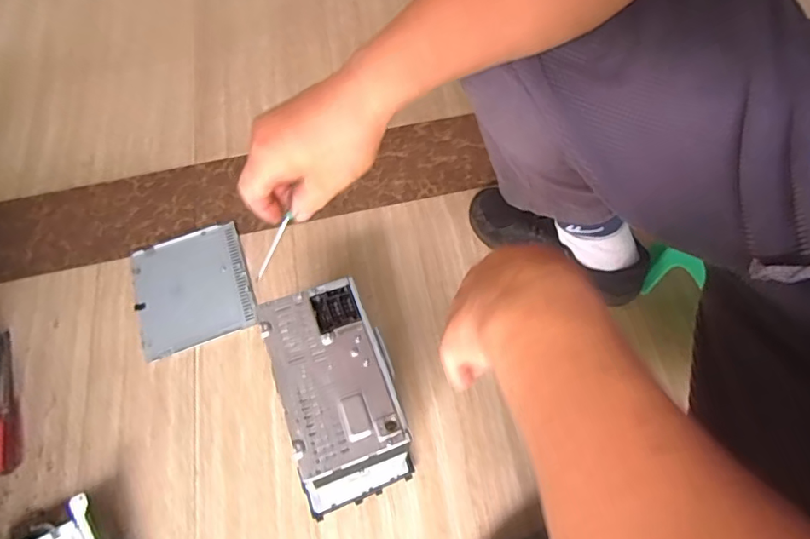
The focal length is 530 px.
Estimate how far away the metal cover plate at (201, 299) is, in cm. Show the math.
Opposite edges: (133, 308), (248, 270)
True size: about 17.4 cm
Size in the image = sqrt((248 - 133)^2 + (308 - 270)^2) = 121 px
Distance = focal length * true size / size in the image = 530 * 17.4 / 121 = 76.2 cm
